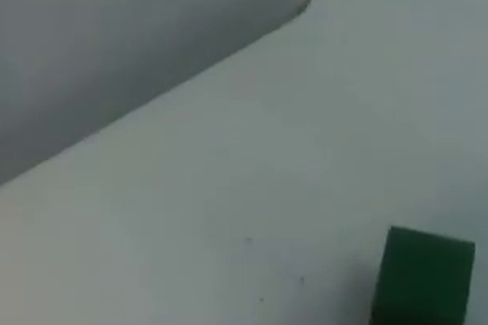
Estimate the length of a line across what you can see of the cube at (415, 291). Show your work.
Real size ≈ 4.8 cm
Edges: (376, 283), (466, 303)
Apparent size = √((466 − 376)² + (303 − 283)²) = 92 px
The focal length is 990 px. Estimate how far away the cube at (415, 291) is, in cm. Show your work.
Depth = focal length × real size / apparent size = 990 × 4.8 / 92 = 51.7 cm
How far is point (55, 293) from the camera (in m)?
0.566
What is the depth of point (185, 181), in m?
0.623
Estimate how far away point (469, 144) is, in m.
0.656
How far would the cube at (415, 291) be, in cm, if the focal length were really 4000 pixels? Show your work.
Depth = focal length × real size / apparent size = 4000 × 4.8 / 92 = 208.7 cm
